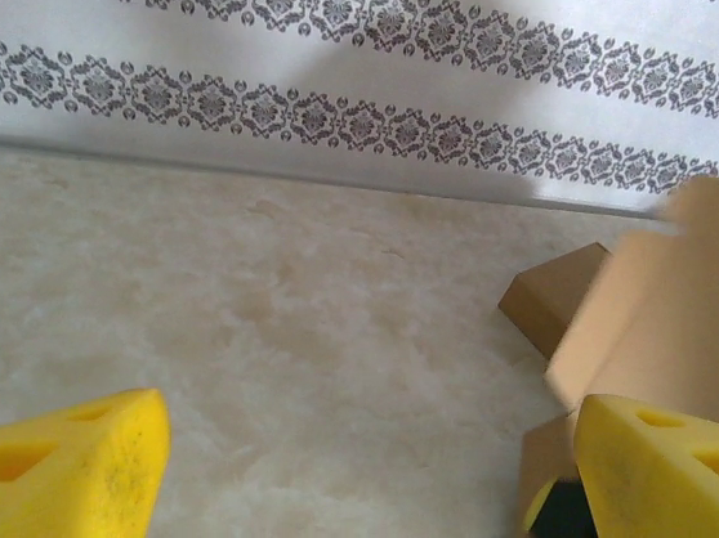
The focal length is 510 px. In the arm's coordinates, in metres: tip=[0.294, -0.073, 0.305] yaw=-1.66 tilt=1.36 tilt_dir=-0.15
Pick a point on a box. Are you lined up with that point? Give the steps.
Box: pixel (687, 306)
Where the gripper would land if lowered vertically: below the image
Offset right in the image ≈ 0.263 m
Offset up in the image ≈ 0.193 m
Image right, in the arm's axes = (cos(yaw), sin(yaw)) = (cos(-1.66), sin(-1.66)) = (-0.089, -0.996)
Image up, in the arm's axes = (-sin(yaw), cos(yaw)) = (0.996, -0.089)
Move = offset right * image right + offset up * image up = 0.263 * (-0.089, -0.996) + 0.193 * (0.996, -0.089) = (0.169, -0.279) m
Target = tip + move = (0.294, -0.073) + (0.169, -0.279) = (0.463, -0.352) m
Distance to move = sqrt(0.169^2 + (-0.279)^2) = 0.326 m
Lined up (within 0.02 m)? 0.326 >= 0.02, so no
